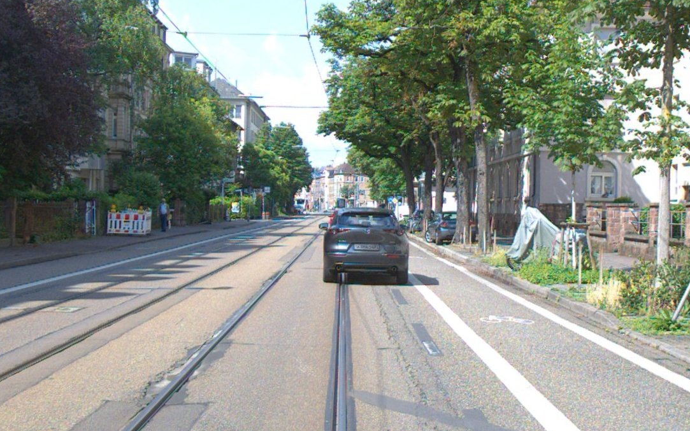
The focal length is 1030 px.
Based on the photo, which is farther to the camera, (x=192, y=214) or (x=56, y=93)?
(x=192, y=214)

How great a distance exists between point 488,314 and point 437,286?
5214 mm

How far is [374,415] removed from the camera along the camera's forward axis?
7780mm

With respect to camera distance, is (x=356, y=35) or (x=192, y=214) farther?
(x=192, y=214)

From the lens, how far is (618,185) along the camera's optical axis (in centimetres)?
4715

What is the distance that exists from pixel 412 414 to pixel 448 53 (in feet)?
97.9

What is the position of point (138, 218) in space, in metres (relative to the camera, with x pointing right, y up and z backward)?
(-9.62, -0.14, -48.08)

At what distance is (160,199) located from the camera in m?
64.6

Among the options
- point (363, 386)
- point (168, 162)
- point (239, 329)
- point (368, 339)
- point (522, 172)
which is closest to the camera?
point (363, 386)

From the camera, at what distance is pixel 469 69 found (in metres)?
35.8

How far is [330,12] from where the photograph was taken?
39.5 m

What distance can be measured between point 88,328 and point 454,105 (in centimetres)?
2776

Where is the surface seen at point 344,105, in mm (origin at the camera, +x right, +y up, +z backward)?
(-42, 6091, -59601)

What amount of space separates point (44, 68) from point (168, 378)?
2383 cm

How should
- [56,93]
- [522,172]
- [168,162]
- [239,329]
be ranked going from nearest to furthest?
[239,329] → [56,93] → [522,172] → [168,162]

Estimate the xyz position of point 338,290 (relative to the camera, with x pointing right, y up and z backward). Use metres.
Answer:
(-0.12, -1.36, -19.54)

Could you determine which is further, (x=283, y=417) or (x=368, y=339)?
(x=368, y=339)

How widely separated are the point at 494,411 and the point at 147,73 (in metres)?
43.8

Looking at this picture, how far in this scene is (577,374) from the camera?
10028 mm

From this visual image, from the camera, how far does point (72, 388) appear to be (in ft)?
28.4

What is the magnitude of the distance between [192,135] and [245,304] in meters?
57.8

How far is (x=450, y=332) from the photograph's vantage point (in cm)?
1326

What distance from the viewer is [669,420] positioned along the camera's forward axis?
786 centimetres
